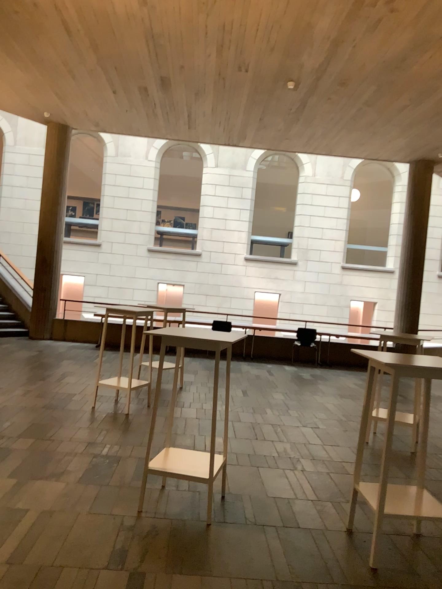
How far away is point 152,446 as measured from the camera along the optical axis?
14.5 feet

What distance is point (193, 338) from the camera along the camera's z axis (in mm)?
3268

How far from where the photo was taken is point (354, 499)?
3.29 metres

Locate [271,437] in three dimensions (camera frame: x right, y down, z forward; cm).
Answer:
(50, 145, 493)

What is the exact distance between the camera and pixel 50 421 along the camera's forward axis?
478 centimetres

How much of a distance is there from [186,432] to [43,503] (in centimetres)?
189

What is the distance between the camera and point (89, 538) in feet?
9.13

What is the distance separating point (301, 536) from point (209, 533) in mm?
575

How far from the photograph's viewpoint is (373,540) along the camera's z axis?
8.84ft

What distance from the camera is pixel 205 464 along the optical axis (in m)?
3.34

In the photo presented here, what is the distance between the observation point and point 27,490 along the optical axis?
333 cm

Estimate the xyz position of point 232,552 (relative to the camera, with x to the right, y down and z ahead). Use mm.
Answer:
(60, 1479, 2789)

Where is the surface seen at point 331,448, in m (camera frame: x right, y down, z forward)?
(1.06, 1.51, 4.73)

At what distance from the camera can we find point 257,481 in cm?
384
